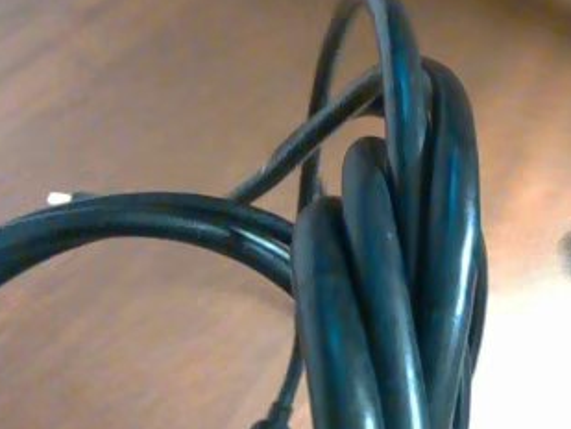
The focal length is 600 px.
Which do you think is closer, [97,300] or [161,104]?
[97,300]

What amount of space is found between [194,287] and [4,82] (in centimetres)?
21.8

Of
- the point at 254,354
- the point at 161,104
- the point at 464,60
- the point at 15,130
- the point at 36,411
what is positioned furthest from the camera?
the point at 464,60

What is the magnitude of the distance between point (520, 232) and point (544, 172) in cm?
8.4

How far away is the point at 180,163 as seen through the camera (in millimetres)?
475

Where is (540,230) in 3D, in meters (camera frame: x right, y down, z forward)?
(0.224, 0.013, 0.498)

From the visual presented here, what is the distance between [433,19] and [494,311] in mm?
356

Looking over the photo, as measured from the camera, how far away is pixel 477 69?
613mm

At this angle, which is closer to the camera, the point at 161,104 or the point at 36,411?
the point at 36,411

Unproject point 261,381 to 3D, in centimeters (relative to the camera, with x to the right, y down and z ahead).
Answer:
(-1.4, 10.5, 38.5)

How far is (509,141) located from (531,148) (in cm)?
2.4

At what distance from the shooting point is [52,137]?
47.0cm

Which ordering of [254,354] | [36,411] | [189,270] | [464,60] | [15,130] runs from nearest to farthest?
1. [36,411]
2. [254,354]
3. [189,270]
4. [15,130]
5. [464,60]

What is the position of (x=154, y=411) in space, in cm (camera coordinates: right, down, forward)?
(-7.4, 11.5, 36.6)

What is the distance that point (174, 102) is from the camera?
50.9cm

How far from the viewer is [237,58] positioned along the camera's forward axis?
55.4 centimetres

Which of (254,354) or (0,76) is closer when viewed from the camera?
(254,354)

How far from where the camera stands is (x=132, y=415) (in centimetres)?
36.4

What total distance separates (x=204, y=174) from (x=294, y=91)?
12.6 cm

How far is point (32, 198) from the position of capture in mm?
438

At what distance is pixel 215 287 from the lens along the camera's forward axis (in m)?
0.42

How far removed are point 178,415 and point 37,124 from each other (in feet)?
0.78

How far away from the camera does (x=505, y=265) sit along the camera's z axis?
46.8cm
